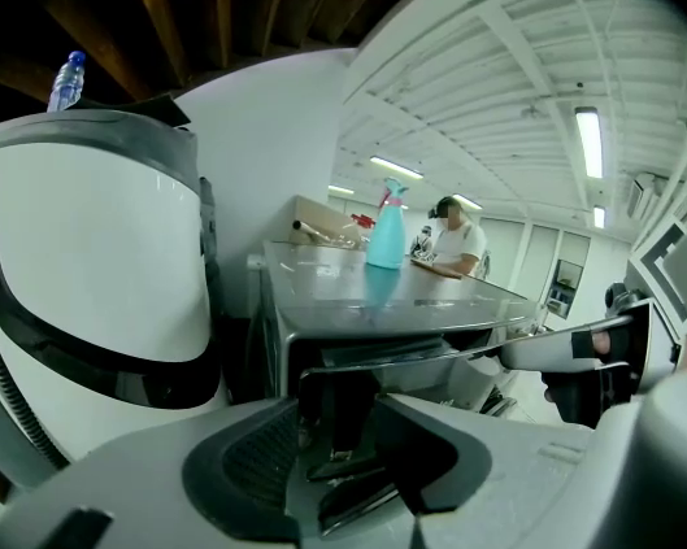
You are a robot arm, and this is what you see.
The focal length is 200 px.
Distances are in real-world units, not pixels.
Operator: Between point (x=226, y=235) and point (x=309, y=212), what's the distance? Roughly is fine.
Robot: Roughly 0.6 m.
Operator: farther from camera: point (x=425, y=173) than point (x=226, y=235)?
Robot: Yes.
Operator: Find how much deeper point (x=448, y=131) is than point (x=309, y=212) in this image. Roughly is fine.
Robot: Roughly 0.9 m.
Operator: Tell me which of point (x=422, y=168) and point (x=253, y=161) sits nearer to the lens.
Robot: Point (x=253, y=161).
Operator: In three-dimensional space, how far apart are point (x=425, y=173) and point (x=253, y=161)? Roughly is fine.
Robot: Roughly 3.9 m.
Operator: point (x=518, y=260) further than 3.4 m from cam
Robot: Yes.
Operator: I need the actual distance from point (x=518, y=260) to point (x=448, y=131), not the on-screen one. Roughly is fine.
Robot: Roughly 4.1 m.
